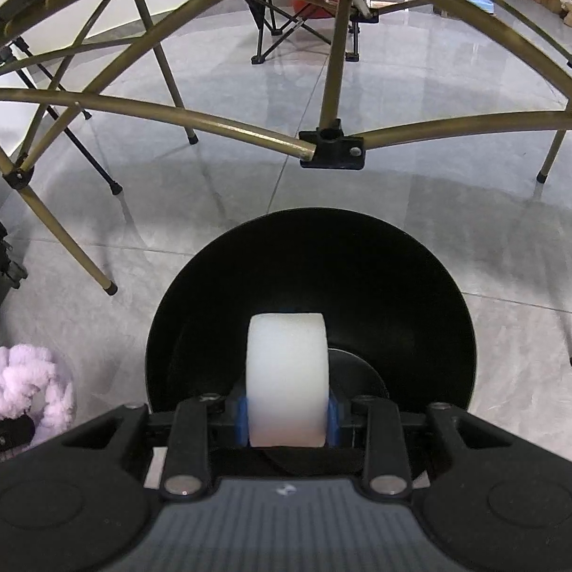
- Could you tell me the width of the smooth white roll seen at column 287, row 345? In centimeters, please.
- Maybe 2.7 centimeters.
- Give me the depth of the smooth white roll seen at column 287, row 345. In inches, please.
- Close to 4.7 inches.
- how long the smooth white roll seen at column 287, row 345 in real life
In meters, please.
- 0.048 meters end to end.
